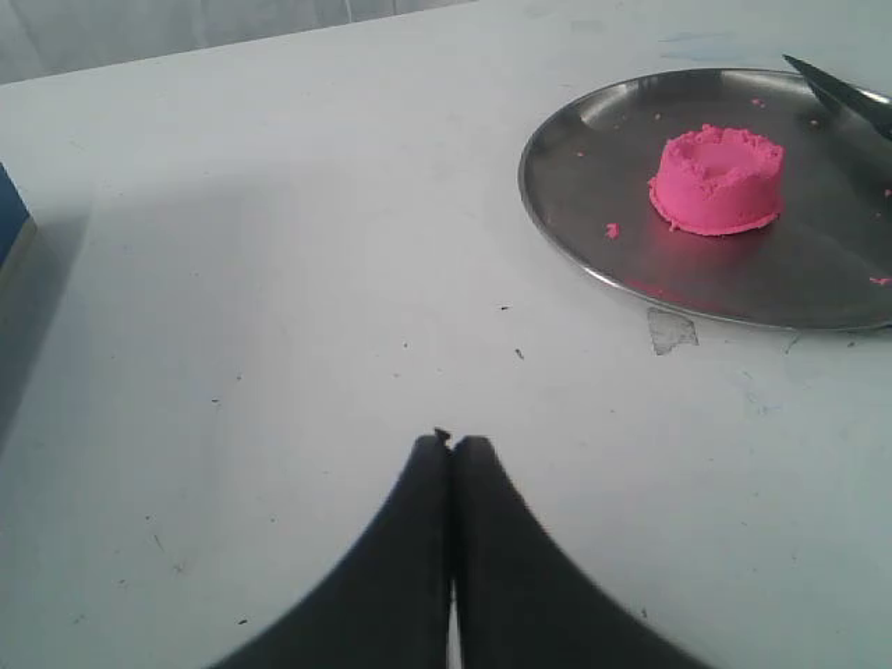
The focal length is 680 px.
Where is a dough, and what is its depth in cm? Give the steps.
Position in the image: (714, 180)
Edges: (713, 236), (719, 128)
Span in the image = √((719 − 713)² + (236 − 128)²) = 108 px
Real span ≈ 6.1 cm
Distance from the camera = focal length × real span / span in the image = 680 × 6.1 / 108 = 38.4 cm
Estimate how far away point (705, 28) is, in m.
0.609
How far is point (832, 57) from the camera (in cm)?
54.2
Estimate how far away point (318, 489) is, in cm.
27.1
